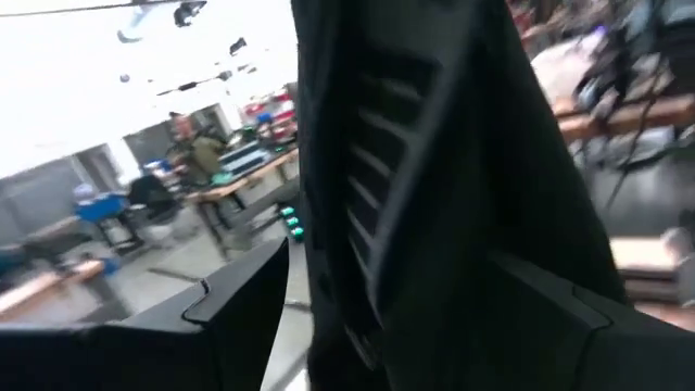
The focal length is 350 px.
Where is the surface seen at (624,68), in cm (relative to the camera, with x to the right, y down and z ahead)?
(104.9, -49.5, 132.5)

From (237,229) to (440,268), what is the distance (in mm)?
3563

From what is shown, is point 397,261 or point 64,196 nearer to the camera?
point 397,261

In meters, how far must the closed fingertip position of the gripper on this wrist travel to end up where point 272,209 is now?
3.638

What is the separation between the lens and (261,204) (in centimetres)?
349.5

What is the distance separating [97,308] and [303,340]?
1.497 meters

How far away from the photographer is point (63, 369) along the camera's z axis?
3.5 centimetres

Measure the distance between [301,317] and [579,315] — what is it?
250.9cm

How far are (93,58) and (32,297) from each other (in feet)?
8.703

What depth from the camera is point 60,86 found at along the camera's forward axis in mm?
3522

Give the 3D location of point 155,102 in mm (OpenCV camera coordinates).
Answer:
(-2200, -1091, 3961)

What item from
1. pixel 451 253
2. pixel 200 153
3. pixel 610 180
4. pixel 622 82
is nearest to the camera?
pixel 451 253

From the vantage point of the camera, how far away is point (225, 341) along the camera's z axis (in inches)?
2.47

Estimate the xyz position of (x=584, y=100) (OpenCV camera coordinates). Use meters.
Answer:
(0.945, -0.395, 1.400)

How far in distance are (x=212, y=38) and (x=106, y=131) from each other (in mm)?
1577

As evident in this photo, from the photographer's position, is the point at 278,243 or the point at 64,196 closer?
the point at 278,243

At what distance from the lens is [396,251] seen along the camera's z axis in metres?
0.102

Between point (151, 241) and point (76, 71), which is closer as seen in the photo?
point (76, 71)

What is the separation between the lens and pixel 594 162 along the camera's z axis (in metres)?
2.525

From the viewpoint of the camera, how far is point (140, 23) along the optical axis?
3758mm

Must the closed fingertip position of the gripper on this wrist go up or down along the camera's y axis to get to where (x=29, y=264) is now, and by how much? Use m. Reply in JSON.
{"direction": "down", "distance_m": 0.495}

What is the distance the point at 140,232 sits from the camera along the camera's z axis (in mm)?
4227

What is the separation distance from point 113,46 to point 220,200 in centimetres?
206.7

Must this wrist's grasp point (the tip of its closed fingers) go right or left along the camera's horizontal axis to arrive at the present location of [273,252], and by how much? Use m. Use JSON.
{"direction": "left", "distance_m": 0.030}

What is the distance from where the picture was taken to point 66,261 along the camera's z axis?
2639 millimetres

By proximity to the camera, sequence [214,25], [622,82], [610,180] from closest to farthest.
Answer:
[622,82] → [610,180] → [214,25]

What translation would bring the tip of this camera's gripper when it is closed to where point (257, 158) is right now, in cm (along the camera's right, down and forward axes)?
(-90.2, -41.5, 330.7)
